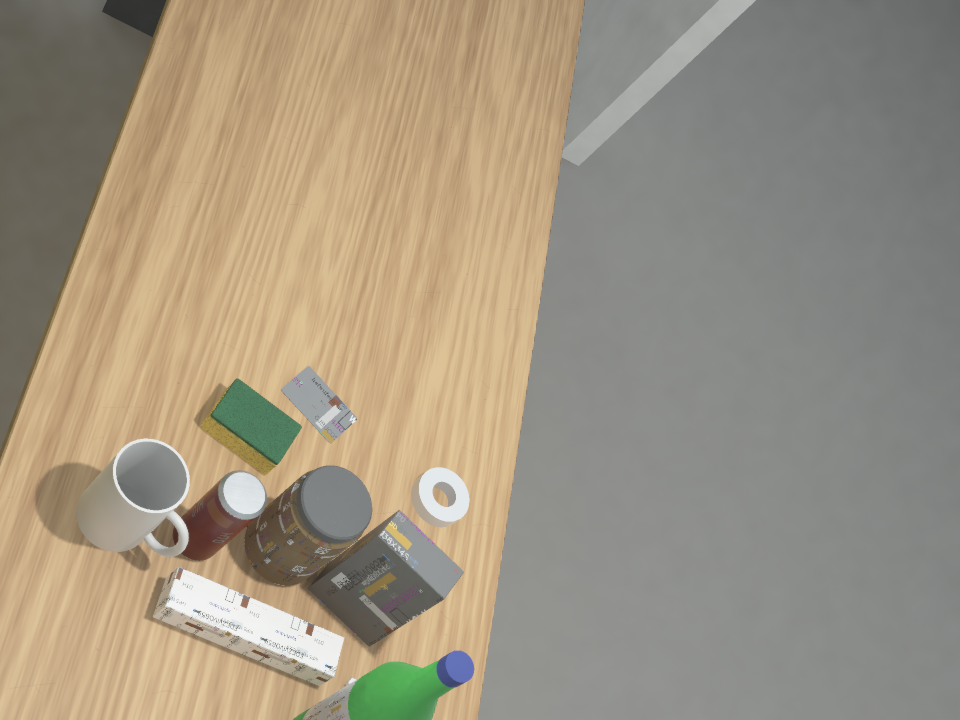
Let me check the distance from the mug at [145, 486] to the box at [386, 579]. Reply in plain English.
approx 0.27 m
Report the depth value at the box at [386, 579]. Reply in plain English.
The box at [386, 579] sits about 1.62 m away.
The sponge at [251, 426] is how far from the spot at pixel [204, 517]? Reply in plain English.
I'd say 0.16 m.
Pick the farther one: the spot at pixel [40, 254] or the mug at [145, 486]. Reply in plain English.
The spot at pixel [40, 254] is further away.
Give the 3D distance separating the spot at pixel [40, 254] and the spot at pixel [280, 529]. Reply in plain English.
It comes to 1.17 m.
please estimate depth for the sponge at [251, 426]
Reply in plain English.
Its depth is about 1.72 m.
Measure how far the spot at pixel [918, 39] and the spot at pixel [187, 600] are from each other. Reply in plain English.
Best guess: 3.35 m.
